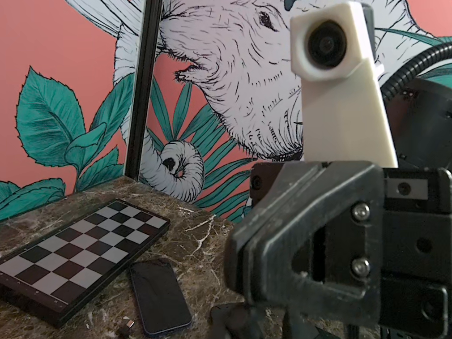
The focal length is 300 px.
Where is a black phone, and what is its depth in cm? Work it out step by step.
Location: (163, 310)
Edge pixels: (136, 302), (180, 290)
Apparent size = √((180 − 136)² + (302 − 290)²) = 46 px
True size ≈ 7.0 cm
Distance = focal length × true size ÷ apparent size = 300 × 7.0 ÷ 46 = 45.7 cm
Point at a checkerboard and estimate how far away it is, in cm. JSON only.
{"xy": [53, 275], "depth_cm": 44.6}
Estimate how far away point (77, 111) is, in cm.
70.9
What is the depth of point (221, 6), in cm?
75.0
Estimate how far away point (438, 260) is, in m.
0.131
